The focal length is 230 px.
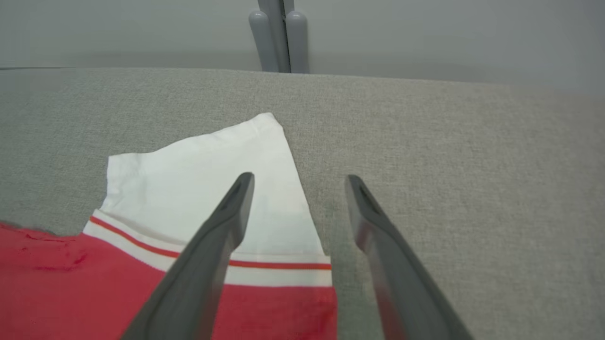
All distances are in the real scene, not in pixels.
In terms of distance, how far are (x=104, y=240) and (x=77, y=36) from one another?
646 millimetres

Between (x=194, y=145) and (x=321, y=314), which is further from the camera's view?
(x=194, y=145)

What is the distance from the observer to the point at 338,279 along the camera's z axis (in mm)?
139

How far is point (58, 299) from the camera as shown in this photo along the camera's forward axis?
0.453 feet

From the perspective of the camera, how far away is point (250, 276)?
14.1 centimetres

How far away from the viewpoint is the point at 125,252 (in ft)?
0.492

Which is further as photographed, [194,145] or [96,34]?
[96,34]

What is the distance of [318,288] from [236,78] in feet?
0.634

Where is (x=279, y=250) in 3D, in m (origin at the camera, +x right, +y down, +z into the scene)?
(-0.014, 0.052, 0.147)

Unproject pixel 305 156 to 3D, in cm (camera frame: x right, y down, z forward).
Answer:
(0.3, -0.8, 17.5)

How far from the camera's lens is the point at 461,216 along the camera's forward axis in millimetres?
150

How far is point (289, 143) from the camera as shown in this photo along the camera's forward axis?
0.592 feet

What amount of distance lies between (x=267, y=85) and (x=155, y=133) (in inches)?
4.14

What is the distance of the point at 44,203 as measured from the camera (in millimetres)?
171

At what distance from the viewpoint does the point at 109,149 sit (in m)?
0.188

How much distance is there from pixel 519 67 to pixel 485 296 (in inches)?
20.39

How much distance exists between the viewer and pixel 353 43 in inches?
17.73

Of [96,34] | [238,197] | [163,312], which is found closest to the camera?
[163,312]

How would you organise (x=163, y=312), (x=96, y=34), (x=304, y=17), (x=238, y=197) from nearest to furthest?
1. (x=163, y=312)
2. (x=238, y=197)
3. (x=304, y=17)
4. (x=96, y=34)

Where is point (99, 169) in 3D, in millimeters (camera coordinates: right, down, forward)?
(-162, 1, 181)

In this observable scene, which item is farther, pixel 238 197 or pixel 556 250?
pixel 556 250

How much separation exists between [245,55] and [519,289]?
566 mm

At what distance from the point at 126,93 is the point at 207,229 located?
0.222m
